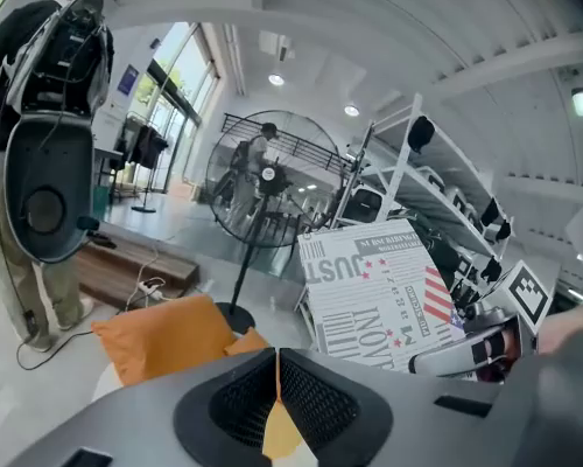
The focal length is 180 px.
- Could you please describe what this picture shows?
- A wide-angle view from a gripper in a bright, high-ceilinged workshop, with a large standing fan, an orange cushion-like item, a panel printed with words and stars, white shelving and people nearby.
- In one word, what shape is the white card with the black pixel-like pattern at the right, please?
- Square
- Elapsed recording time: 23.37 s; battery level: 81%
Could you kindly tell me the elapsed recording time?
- The elapsed recording time is 23.37 s.
- Which sits in front relative to the camera, point <118, 298> or point <166, 180>? Answer in a sentence.
- That's point <118, 298>.
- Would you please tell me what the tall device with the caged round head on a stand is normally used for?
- Moving air to cool people
- Farther one, the point @ <371, 293> or point <251, 320>? Tell me briefly.
- point <251, 320>
- Report the depth value at point <267, 113>. Tell me briefly.
- Roughly 906 mm.
- How far does the camera sit from point <161, 116>? Answer in a sentence.
- It's about 3260 mm away.
